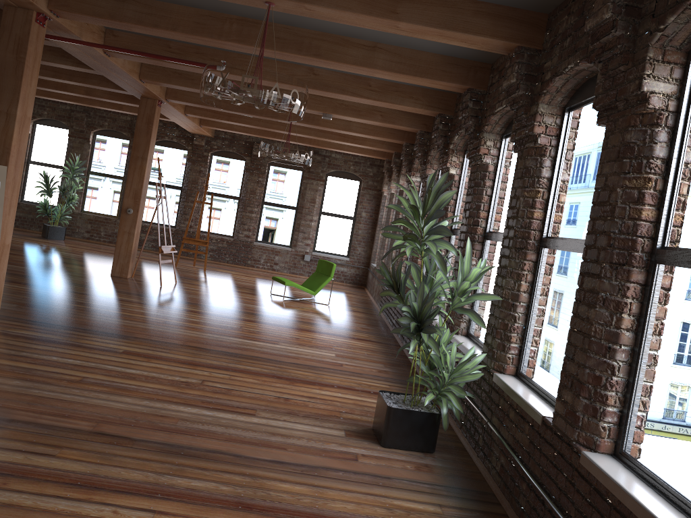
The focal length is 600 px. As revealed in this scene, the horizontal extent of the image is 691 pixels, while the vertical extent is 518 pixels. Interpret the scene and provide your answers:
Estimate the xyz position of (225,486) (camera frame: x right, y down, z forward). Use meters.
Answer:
(-0.68, 1.45, 3.39)

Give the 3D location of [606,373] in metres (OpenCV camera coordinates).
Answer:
(1.30, 0.71, 2.97)

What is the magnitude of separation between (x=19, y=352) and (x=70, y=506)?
2.71m

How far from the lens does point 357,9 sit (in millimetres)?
4407

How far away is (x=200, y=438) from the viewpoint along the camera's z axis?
400 centimetres

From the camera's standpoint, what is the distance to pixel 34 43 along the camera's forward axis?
583 cm

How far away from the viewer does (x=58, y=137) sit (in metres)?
15.0

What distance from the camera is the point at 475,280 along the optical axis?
427cm

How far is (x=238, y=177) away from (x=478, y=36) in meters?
11.4

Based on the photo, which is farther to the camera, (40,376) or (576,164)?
(40,376)

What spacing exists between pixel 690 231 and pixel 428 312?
1.97 meters

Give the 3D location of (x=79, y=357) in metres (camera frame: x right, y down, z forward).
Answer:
(-2.37, 1.12, 5.33)

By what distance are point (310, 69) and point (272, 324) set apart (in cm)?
349

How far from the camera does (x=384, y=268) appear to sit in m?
4.56

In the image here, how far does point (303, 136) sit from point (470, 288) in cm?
826

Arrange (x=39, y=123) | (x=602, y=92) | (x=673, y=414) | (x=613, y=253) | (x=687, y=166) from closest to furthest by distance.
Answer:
1. (x=673, y=414)
2. (x=687, y=166)
3. (x=613, y=253)
4. (x=602, y=92)
5. (x=39, y=123)

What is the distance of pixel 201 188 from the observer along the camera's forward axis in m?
15.0

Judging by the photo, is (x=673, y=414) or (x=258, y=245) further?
(x=258, y=245)

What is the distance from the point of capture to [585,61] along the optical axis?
11.9 ft

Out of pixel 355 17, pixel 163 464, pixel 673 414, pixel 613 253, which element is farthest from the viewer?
pixel 355 17

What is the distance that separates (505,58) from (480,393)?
9.82ft

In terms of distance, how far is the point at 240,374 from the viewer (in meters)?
5.65
